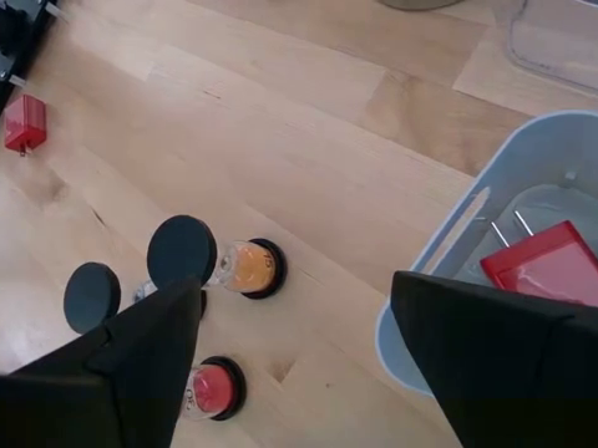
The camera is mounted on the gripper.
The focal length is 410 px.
> Is the spot at pixel (117,408) further away from the camera than the spot at pixel (460,276)? Reply YES or NO.
NO
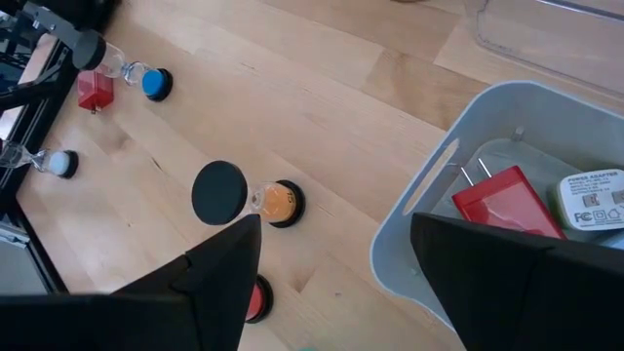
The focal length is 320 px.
> Is the spot at pixel (310,328) further away from the camera than the spot at pixel (274,160)? Reply YES or NO.
NO
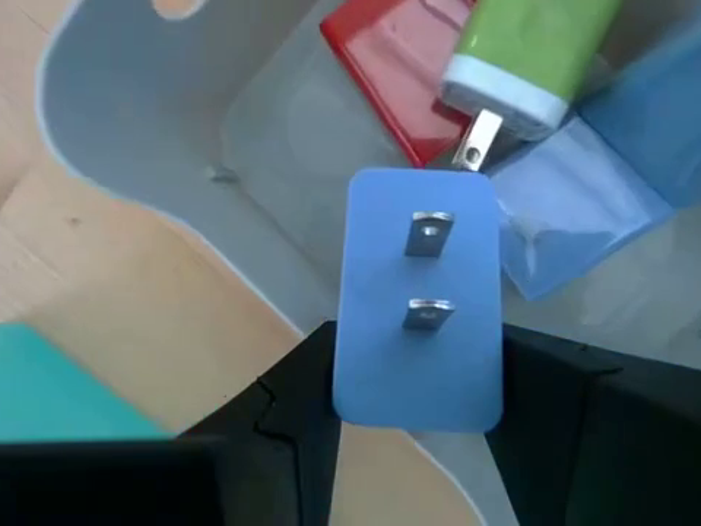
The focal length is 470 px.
> Is the spot at pixel (412,231) further away from the camera than the spot at pixel (28,162)? Reply YES or NO.
NO
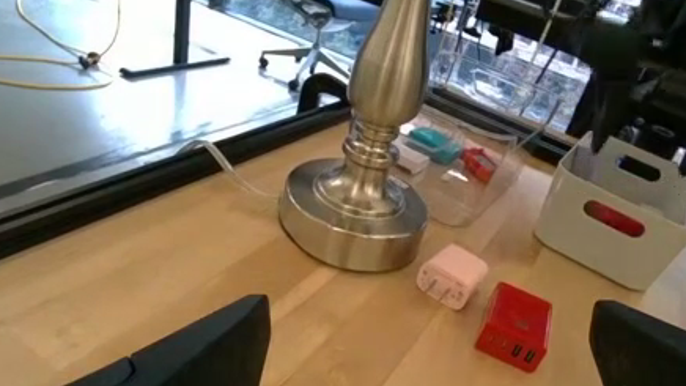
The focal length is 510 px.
> Is the spot at pixel (134,150) further away from the camera than the spot at pixel (283,244)? Reply YES or NO.
YES
